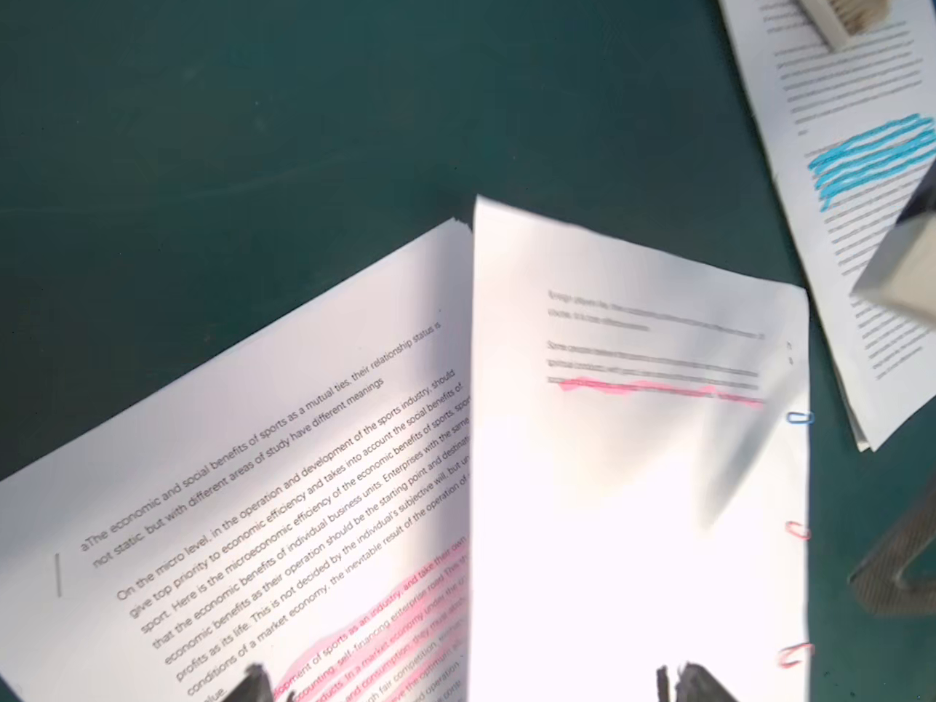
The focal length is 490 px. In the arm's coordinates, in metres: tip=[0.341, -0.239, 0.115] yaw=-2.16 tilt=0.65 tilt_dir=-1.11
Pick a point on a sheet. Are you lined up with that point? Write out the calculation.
Sheet: pixel (641, 482)
Going straight down, the gripper lands at: (381, 563)
Error right in the picture: about 0.123 m
Error up in the picture: about 0.026 m
Picture right, in the arm's axes = (cos(yaw), sin(yaw)) = (cos(-2.16), sin(-2.16)) = (-0.556, -0.831)
Picture up, in the arm's axes = (-sin(yaw), cos(yaw)) = (0.831, -0.556)
Move = error right * picture right + error up * picture up = 0.123 * (-0.556, -0.831) + 0.026 * (0.831, -0.556) = (-0.047, -0.117) m
New position = tip + move = (0.341, -0.239) + (-0.047, -0.117) = (0.294, -0.356) m
Length of the move = sqrt((-0.047)^2 + (-0.117)^2) = 0.126 m
Lined up (within 0.02 m)? 0.126 >= 0.02, so no
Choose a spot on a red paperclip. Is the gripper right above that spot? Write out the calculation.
Red paperclip: pixel (796, 649)
Going straight down, the gripper lands at: (381, 563)
Error right in the picture: about 0.227 m
Error up in the picture: about -0.061 m
Picture right, in the arm's axes = (cos(yaw), sin(yaw)) = (cos(-2.16), sin(-2.16)) = (-0.556, -0.831)
Picture up, in the arm's axes = (-sin(yaw), cos(yaw)) = (0.831, -0.556)
Move = error right * picture right + error up * picture up = 0.227 * (-0.556, -0.831) + (-0.061) * (0.831, -0.556) = (-0.177, -0.155) m
New position = tip + move = (0.341, -0.239) + (-0.177, -0.155) = (0.164, -0.394) m
Length of the move = sqrt((-0.177)^2 + (-0.155)^2) = 0.235 m
Lined up (within 0.02 m)? 0.235 >= 0.02, so no
